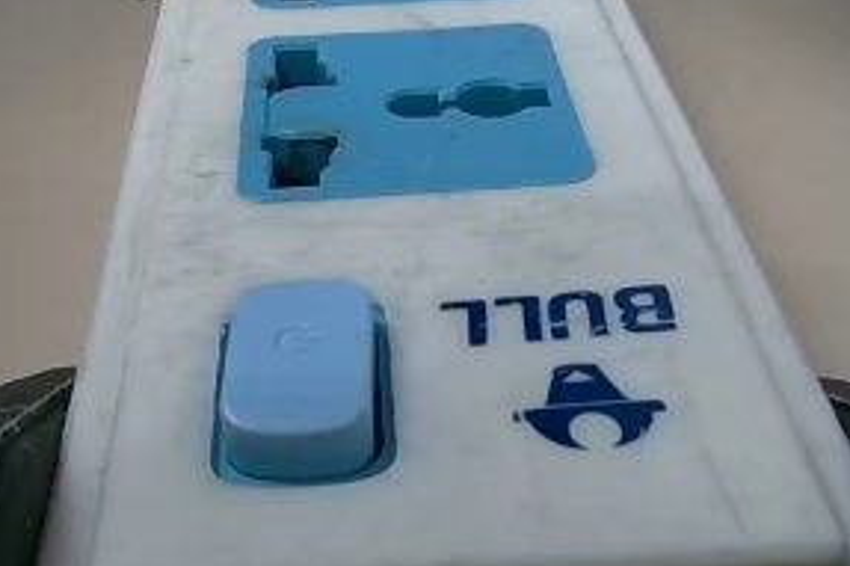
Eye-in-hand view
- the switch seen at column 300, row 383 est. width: 1 cm
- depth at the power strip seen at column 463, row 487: 7 cm
